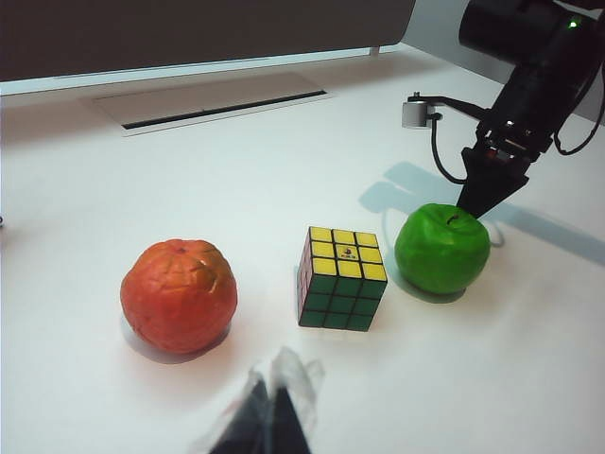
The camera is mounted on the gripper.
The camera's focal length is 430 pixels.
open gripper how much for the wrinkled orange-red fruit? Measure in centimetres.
7.2 cm
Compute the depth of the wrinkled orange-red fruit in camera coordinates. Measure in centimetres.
26.0 cm
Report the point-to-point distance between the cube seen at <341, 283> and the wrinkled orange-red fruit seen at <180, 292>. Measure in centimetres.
11.4 cm
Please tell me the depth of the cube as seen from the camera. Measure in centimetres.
31.2 cm
